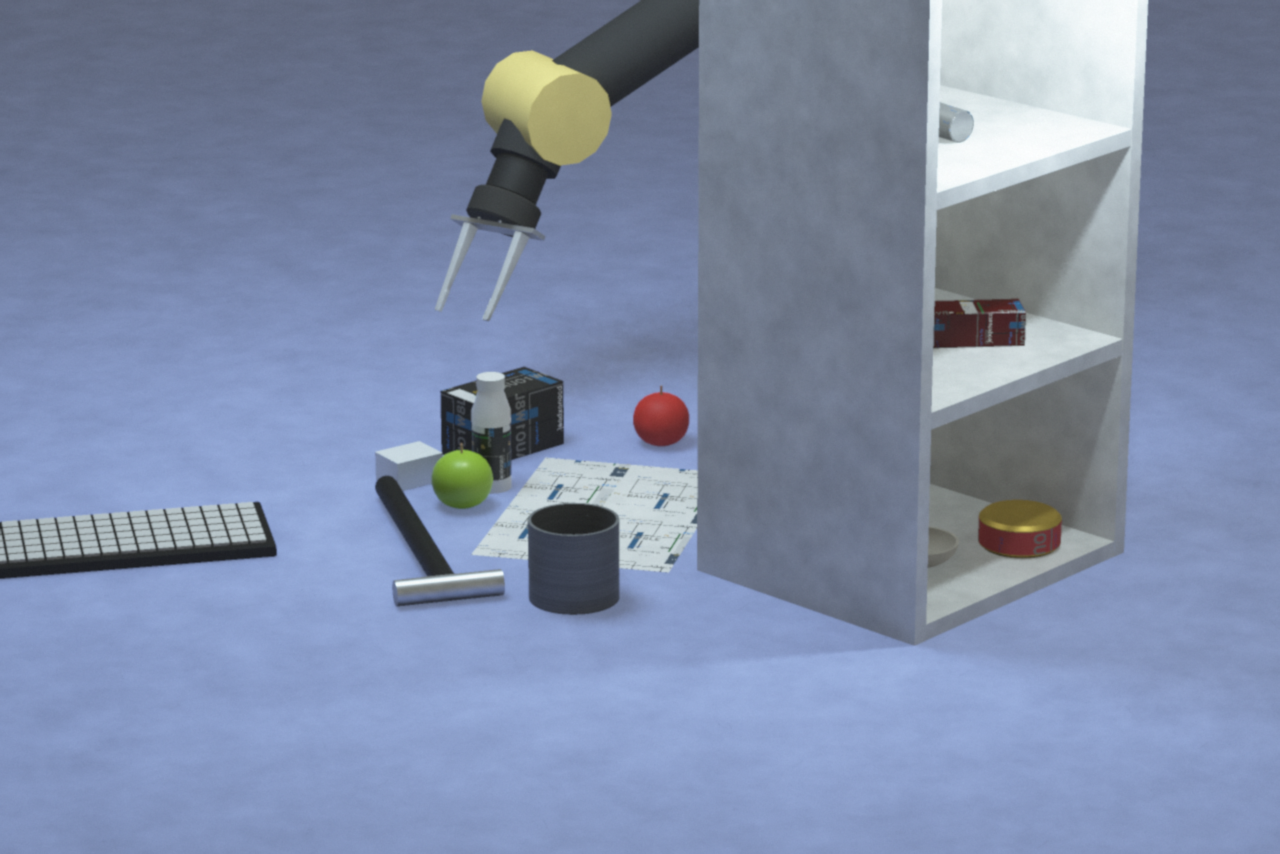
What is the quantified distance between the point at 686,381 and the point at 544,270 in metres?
0.460

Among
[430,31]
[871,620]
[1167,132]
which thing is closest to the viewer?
[871,620]

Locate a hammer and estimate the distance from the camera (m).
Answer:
(431, 559), 4.052 m

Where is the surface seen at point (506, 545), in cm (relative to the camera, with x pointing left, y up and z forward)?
(13.9, -12.3, 415.3)

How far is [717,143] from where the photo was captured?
3.916m

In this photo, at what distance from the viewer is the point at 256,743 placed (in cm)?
368.7

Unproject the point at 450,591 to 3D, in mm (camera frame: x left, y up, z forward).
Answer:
(190, -165, 3996)

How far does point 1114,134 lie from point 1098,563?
457 mm

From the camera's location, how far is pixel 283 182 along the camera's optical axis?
5411mm

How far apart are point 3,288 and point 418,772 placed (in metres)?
1.548

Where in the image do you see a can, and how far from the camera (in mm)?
(1019, 529), 4058 mm

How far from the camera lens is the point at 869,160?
378.3 centimetres

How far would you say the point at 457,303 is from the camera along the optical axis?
4.914m

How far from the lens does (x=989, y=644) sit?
3905 millimetres

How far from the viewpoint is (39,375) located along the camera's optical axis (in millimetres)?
4662

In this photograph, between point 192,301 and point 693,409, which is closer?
point 693,409

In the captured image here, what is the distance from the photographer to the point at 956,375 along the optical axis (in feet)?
12.912

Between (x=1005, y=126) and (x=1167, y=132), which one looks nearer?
(x=1005, y=126)

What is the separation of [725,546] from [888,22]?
61.3cm
